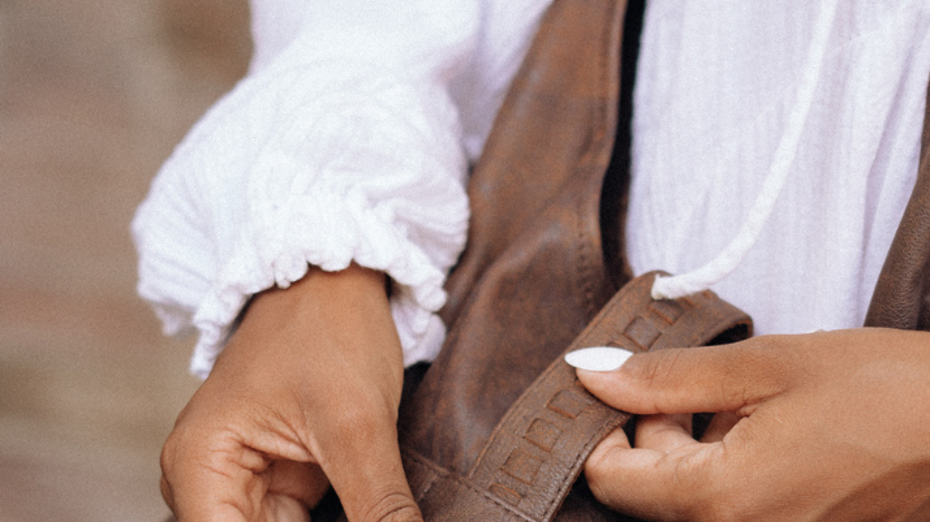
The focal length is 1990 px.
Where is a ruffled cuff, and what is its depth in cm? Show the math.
Location: (308, 201)
Edges: (138, 250), (461, 154)
Size in pixels = sqrt((461 - 138)^2 + (250 - 154)^2) = 337 px
Physical size: about 10.9 cm
Depth = focal length * physical size / size in pixels = 1990 * 10.9 / 337 = 64.4 cm
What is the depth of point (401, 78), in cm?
65.4
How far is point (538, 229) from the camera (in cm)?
64.8
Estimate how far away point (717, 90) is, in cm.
64.2
